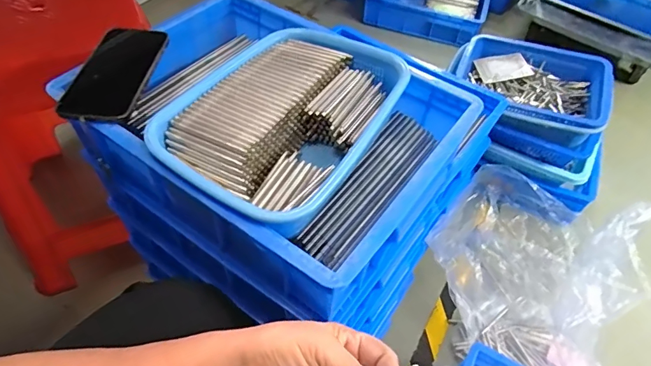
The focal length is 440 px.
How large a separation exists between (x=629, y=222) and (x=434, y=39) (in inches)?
38.19

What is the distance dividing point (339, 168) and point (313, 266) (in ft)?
0.33

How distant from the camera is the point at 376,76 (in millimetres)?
547

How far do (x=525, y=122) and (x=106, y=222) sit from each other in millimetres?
826

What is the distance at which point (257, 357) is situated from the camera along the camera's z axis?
295mm

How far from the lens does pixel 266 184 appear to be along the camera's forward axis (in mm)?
463

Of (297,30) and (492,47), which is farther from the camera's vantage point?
(492,47)

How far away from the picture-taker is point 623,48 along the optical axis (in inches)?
50.06

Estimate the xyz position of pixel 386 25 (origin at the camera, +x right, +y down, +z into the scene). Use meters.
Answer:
(0.209, -0.543, 1.516)

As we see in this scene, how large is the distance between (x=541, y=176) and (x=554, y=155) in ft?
0.21

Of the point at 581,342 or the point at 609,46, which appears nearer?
the point at 581,342

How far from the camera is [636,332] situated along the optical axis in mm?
935

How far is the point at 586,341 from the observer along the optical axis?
76.5 centimetres

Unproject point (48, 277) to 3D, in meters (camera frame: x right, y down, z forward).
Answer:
(-0.521, 0.178, 0.827)

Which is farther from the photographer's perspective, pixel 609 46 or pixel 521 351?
pixel 609 46

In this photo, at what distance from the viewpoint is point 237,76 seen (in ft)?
1.73

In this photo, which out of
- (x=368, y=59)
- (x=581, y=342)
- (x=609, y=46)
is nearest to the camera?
(x=368, y=59)

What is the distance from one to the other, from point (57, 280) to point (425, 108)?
2.445 feet

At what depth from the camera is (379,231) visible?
394 millimetres

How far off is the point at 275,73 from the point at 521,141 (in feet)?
2.01

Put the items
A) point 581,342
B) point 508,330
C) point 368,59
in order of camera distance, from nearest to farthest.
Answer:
point 368,59 → point 581,342 → point 508,330

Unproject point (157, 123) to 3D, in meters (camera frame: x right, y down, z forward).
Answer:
(-0.176, -0.062, 0.459)

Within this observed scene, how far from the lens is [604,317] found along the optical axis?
2.059 ft
